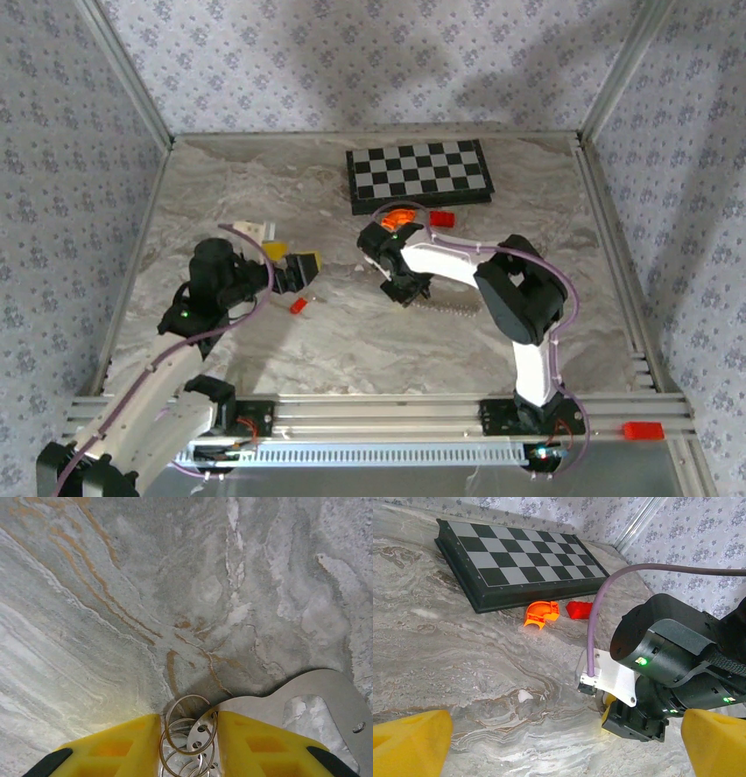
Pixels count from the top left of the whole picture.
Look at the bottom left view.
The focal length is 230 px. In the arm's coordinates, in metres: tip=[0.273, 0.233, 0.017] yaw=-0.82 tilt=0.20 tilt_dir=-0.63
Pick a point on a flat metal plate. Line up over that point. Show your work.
Flat metal plate: at (341, 692)
Going straight down, the gripper lands at: (188, 717)
Offset right in the image ≈ 0.075 m
Offset up in the image ≈ 0.001 m
Image right, in the arm's axes = (cos(yaw), sin(yaw)) = (cos(-0.82), sin(-0.82)) = (0.682, -0.731)
Image up, in the arm's axes = (-sin(yaw), cos(yaw)) = (0.731, 0.682)
Move = offset right × image right + offset up × image up = 0.075 × (0.682, -0.731) + 0.001 × (0.731, 0.682) = (0.052, -0.054) m
Target = tip + move = (0.273, 0.233) + (0.052, -0.054) = (0.325, 0.179) m
Distance to move = √(0.052² + (-0.054)²) = 0.075 m
Lined up already (within 0.02 m)? 0.075 ≥ 0.02, so no
